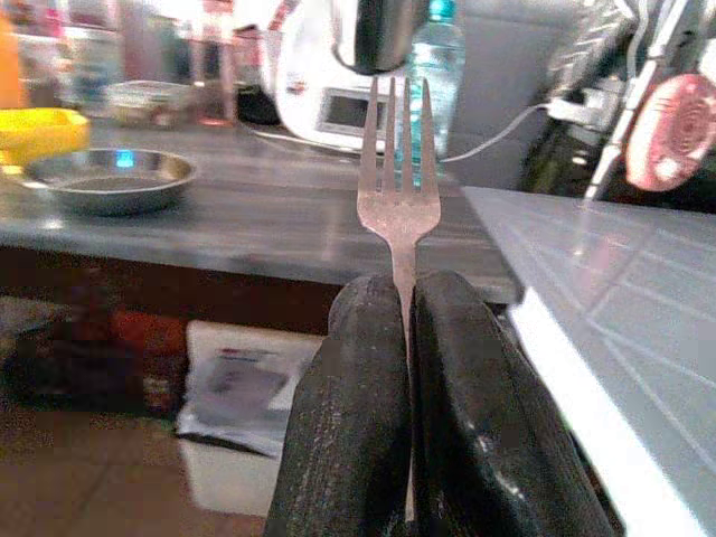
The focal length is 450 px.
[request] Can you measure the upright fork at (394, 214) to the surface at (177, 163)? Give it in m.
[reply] Around 0.43 meters, point to point.
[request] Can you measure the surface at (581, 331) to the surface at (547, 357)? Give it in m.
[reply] Around 0.03 meters, point to point.
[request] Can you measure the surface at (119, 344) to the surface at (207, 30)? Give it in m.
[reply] Around 0.68 meters, point to point.
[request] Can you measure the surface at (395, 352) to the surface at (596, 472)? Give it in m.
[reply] Around 0.25 meters, point to point.
